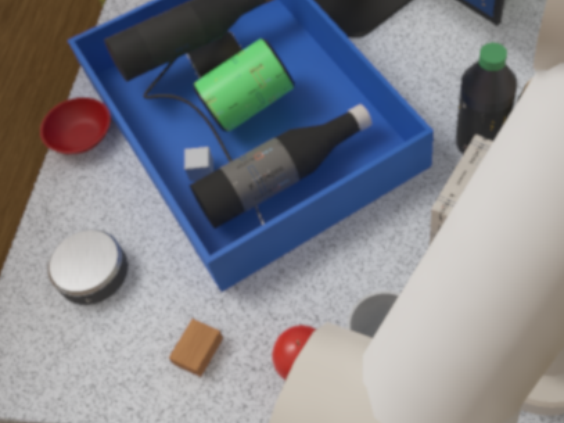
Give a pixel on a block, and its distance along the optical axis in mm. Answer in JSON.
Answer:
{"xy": [196, 347], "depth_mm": 841}

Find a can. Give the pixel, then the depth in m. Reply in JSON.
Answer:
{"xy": [244, 85], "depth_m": 0.940}

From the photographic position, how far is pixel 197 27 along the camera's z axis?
39.05 inches

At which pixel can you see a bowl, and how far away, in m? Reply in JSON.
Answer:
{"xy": [75, 125], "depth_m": 1.047}

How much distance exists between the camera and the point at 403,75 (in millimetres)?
1025

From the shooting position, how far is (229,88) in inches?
37.02

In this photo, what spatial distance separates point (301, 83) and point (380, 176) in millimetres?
214

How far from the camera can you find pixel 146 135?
102.5 centimetres

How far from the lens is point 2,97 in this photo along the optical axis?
1.323 meters

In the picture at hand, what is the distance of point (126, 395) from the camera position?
2.781 ft

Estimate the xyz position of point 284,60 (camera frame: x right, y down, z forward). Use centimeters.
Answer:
(0.4, -21.0, 106.2)

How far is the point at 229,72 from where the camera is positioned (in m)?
0.944

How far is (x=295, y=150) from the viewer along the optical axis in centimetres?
90.5

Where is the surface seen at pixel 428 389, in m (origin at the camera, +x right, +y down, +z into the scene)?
(0.072, 0.087, 0.377)
